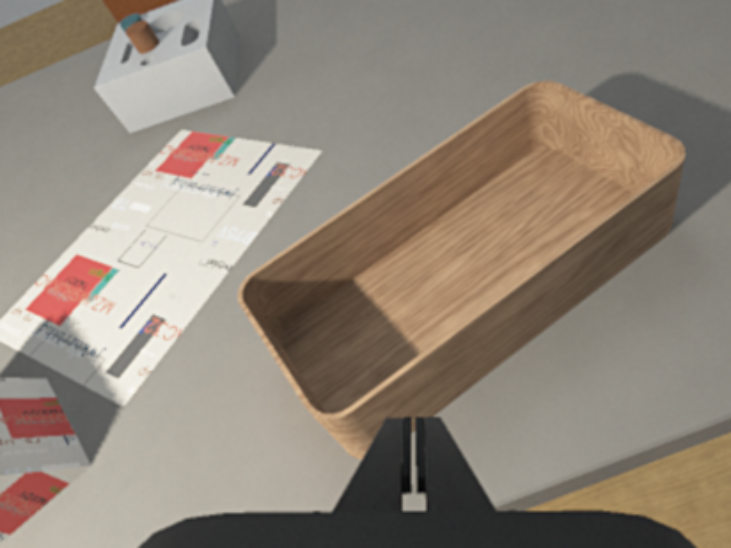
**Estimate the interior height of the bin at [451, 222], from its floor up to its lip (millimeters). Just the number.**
60

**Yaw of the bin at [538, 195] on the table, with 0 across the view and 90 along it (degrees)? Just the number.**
32

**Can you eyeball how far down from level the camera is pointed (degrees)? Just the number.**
46

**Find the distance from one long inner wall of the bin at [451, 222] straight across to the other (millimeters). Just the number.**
134

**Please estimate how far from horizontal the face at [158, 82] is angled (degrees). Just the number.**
90

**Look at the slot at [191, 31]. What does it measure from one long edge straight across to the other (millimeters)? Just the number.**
23

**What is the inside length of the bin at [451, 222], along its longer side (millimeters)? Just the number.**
275

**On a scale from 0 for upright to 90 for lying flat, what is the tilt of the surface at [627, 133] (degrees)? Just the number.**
0

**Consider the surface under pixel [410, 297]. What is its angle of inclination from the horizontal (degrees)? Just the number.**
0

